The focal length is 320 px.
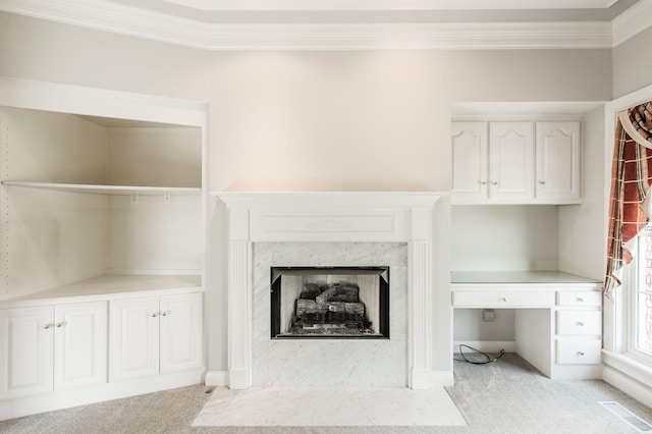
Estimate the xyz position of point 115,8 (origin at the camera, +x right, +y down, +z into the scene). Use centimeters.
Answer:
(-155, -153, 239)

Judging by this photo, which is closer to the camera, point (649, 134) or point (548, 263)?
point (649, 134)

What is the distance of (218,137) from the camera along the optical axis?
8.63 ft

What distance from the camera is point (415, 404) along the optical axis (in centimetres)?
230

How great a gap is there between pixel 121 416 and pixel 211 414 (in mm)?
605

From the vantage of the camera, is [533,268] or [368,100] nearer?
[368,100]

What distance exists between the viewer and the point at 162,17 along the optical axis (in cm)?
248

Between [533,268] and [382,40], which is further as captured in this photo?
[533,268]

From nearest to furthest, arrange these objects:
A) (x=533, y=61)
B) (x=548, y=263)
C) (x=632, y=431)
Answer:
(x=632, y=431)
(x=533, y=61)
(x=548, y=263)

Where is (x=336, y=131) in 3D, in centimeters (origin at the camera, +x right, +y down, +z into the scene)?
(9, -69, 263)

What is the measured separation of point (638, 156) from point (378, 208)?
1.95 meters

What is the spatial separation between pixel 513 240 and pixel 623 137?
1.19 metres

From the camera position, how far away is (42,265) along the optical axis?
2510mm

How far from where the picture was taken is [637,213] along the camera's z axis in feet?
7.96

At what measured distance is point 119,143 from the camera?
10.3 ft

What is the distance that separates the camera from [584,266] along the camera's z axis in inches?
114

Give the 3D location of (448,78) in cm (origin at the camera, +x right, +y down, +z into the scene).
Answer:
(99, -112, 263)

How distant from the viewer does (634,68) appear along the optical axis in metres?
2.44

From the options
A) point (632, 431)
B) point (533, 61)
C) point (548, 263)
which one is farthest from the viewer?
point (548, 263)

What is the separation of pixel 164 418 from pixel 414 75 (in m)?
3.10

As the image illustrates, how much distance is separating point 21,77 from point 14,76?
0.14 ft

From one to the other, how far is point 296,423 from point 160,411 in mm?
975

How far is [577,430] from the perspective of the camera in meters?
2.04
